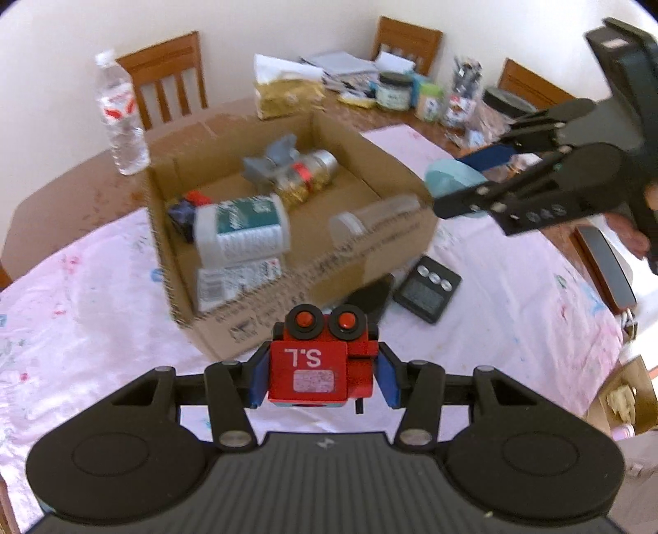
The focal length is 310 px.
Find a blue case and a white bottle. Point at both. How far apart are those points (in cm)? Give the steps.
Blue case: pixel (450, 175), depth ≈ 20.1 cm
White bottle: pixel (240, 230), depth ≈ 24.9 cm
Gap in the image plane ≈ 16.6 cm
Depth gap = 24.9 - 20.1 = 4.8 cm
Distance = sqrt(gap in the image plane^2 + depth gap^2) = sqrt(16.6^2 + 4.8^2) = 17.3 cm
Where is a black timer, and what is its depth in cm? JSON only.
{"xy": [427, 290], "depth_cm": 29.0}
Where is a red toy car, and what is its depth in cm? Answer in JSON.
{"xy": [323, 366], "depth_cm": 12.9}
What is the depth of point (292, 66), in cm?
44.9
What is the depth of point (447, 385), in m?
0.090
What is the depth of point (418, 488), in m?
0.044
